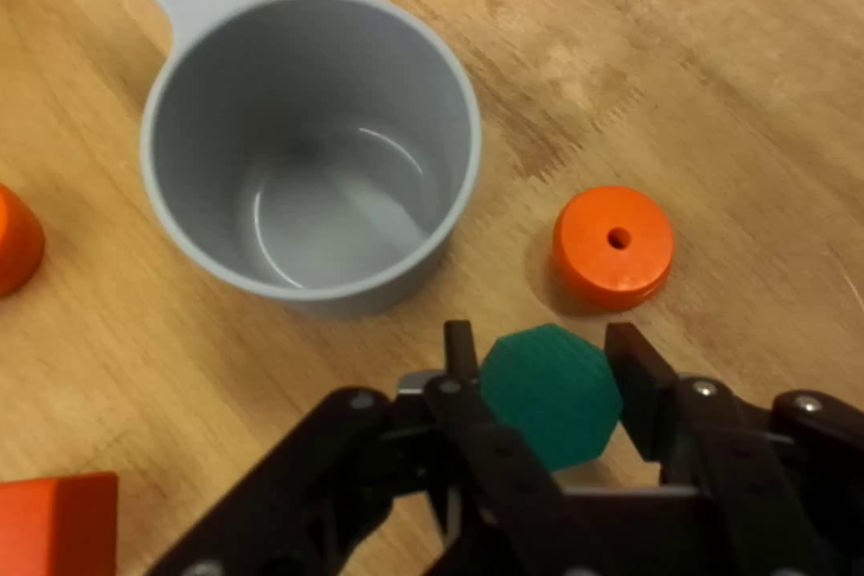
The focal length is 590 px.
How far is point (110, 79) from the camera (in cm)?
21.6
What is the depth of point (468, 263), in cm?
20.2
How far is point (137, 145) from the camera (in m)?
0.210
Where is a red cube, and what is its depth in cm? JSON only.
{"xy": [29, 525], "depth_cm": 14.9}
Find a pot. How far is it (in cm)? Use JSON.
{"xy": [318, 60], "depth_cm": 17.3}
